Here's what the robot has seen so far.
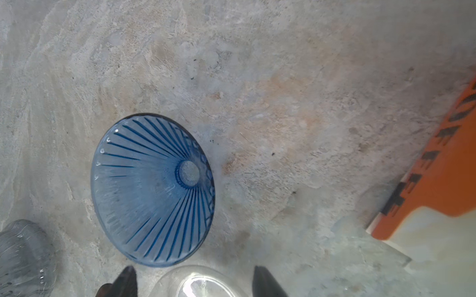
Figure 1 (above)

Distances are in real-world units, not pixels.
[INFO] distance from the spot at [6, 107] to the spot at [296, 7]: 39.5 centimetres.
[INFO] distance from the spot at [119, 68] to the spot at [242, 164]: 16.6 centimetres.
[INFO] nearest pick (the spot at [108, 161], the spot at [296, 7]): The spot at [108, 161].
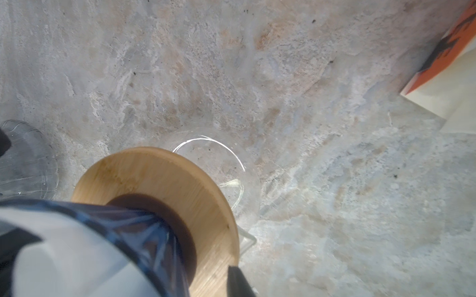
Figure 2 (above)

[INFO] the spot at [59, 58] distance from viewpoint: 22.2 centimetres.
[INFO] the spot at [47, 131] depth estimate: 24.0 centimetres.
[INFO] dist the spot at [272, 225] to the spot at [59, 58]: 28.7 centimetres.
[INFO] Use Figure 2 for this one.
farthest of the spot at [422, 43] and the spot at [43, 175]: The spot at [43, 175].
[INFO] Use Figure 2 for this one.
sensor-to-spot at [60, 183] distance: 25.1 centimetres.
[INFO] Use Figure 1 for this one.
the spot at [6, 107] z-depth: 27.4 centimetres.
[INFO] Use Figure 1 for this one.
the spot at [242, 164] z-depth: 20.7 centimetres.
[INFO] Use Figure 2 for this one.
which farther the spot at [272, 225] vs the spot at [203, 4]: The spot at [272, 225].
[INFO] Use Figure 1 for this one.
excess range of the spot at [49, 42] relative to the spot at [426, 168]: 9.4 centimetres.
